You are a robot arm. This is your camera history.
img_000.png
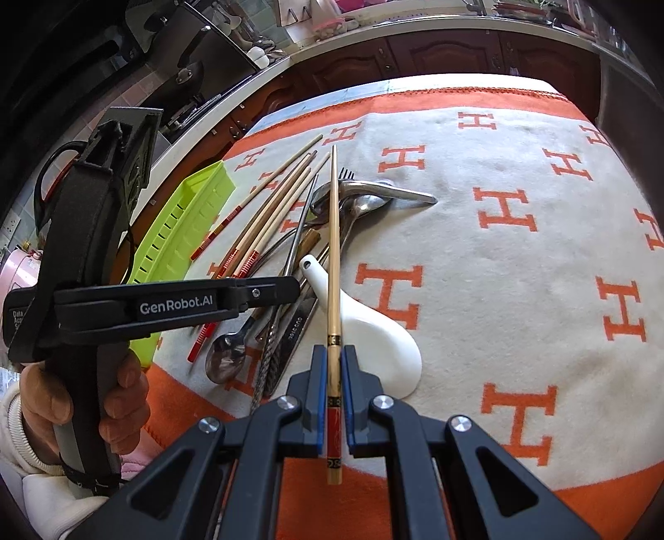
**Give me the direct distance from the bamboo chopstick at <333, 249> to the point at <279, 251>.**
Around 8.9 centimeters, point to point.

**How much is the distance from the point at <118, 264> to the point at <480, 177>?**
Around 57.4 centimeters.

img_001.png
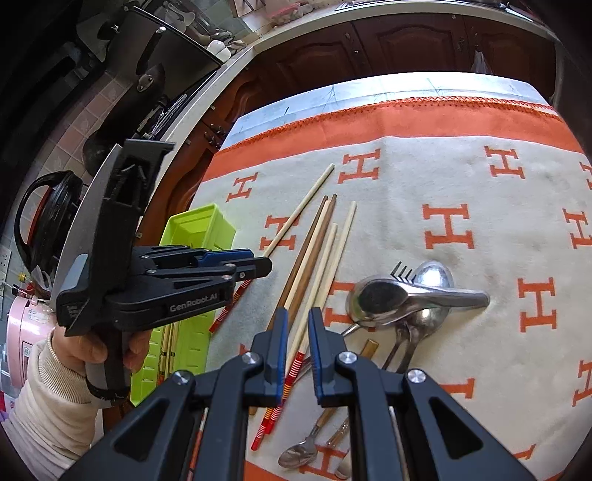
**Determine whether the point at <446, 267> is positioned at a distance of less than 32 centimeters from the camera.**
Yes.

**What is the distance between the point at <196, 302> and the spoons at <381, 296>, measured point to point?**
Straight line: 12.5 centimeters.

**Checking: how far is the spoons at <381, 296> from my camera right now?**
15.4 centimeters, roughly.

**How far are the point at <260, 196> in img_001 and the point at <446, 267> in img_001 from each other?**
I'd say 23.3 centimeters.

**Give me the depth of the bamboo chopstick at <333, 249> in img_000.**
Somewhere near 14.9 centimeters.

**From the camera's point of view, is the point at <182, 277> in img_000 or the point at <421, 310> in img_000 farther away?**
The point at <182, 277> in img_000 is further.

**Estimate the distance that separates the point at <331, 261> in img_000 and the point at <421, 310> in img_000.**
6.1 centimeters or so.

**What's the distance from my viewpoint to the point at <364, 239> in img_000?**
The point at <364, 239> in img_000 sits about 19.0 centimeters away.

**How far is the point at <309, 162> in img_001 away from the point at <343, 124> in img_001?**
Straight line: 8.0 centimeters.

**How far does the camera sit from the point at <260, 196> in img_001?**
It's about 29.0 centimeters away.

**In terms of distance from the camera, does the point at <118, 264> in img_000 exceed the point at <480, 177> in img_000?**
Yes.

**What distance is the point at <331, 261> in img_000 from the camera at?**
Close to 14.5 centimeters.

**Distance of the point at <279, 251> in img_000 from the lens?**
About 22.2 centimeters from the camera.

